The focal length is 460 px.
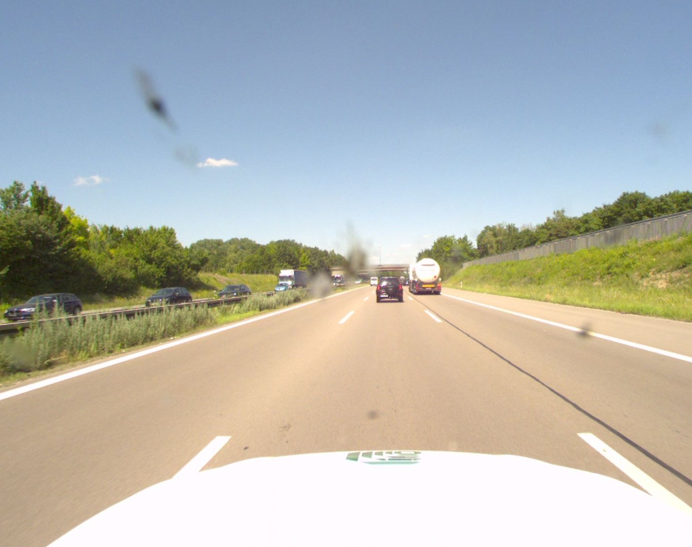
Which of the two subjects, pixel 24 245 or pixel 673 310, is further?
pixel 24 245

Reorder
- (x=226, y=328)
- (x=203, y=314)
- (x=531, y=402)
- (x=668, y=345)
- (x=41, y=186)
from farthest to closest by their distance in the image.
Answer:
(x=41, y=186), (x=203, y=314), (x=226, y=328), (x=668, y=345), (x=531, y=402)

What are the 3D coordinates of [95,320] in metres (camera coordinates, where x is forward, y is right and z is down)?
(11.38, -5.86, 1.11)

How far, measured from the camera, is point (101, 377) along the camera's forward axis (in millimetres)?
7750

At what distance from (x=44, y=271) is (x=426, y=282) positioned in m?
34.0

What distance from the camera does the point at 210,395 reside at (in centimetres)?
632

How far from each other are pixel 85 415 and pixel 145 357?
4.30 m

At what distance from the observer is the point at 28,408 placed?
19.7 ft

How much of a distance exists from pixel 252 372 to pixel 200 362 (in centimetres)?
168

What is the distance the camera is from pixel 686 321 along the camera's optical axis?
48.7 feet

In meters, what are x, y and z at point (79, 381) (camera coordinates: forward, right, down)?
(7.55, -4.13, 1.67)

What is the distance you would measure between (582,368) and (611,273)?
28.2m

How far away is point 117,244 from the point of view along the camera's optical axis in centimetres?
7089

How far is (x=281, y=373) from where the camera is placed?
762 centimetres

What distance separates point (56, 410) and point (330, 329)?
9.14 m

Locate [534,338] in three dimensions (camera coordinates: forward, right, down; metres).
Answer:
(11.11, 4.71, 1.59)

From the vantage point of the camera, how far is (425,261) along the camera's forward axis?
137ft

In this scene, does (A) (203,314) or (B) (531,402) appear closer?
(B) (531,402)

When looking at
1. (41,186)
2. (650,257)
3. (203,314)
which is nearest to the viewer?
(203,314)

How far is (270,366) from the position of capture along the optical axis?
8.39 metres

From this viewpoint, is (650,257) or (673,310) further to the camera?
(650,257)

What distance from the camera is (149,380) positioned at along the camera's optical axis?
734 cm

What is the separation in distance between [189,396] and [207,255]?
232 ft
